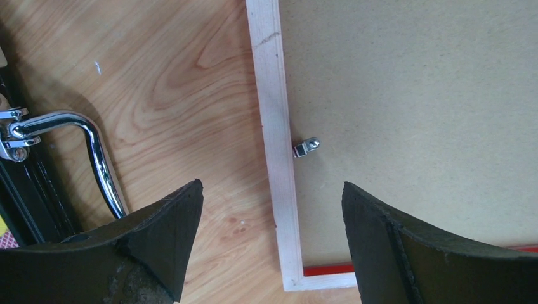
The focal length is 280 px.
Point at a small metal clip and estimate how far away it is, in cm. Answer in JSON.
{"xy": [309, 145], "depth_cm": 17.3}
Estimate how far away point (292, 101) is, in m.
0.17
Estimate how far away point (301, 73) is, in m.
0.16
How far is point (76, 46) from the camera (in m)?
0.15
